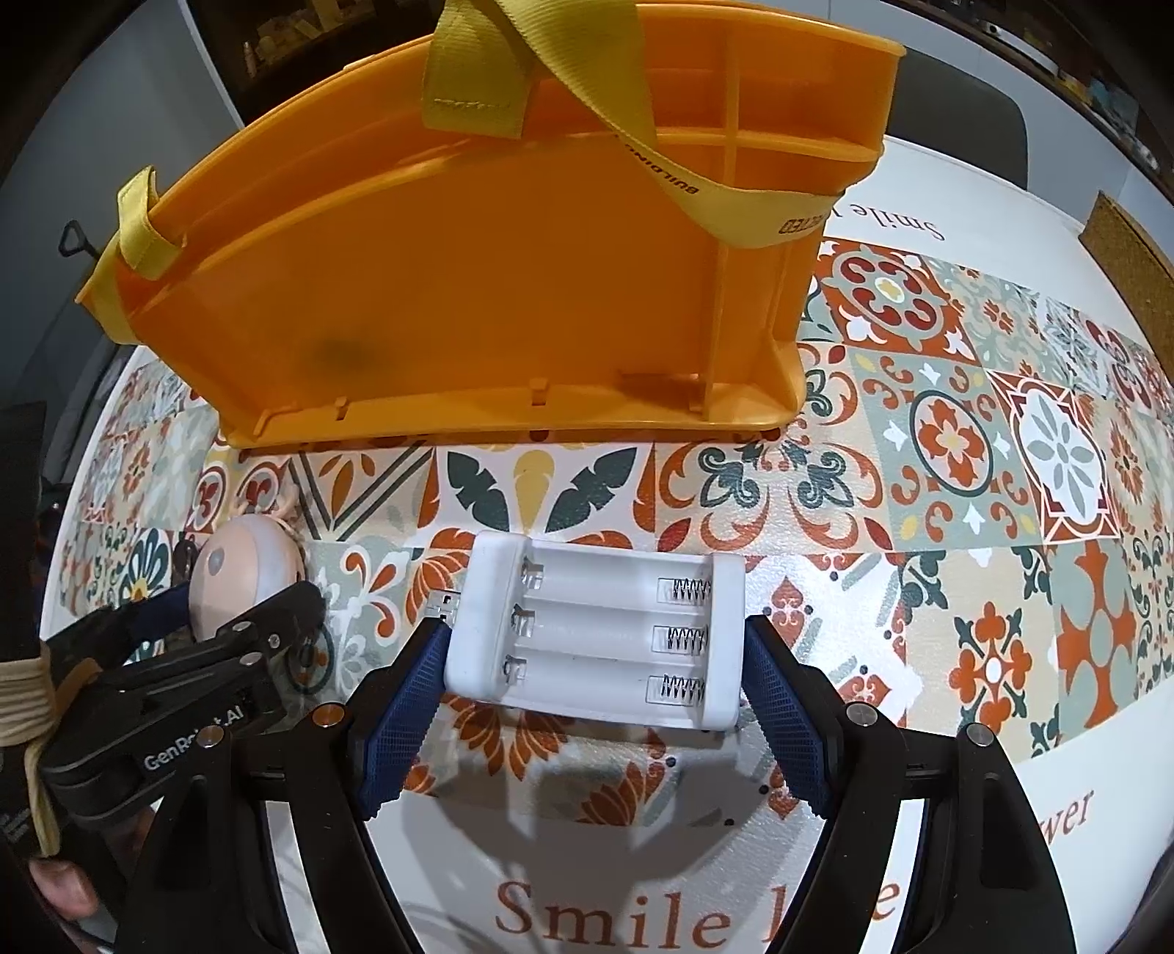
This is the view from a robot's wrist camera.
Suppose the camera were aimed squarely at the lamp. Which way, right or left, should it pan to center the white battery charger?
right

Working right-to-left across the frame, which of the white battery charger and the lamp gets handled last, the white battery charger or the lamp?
the lamp

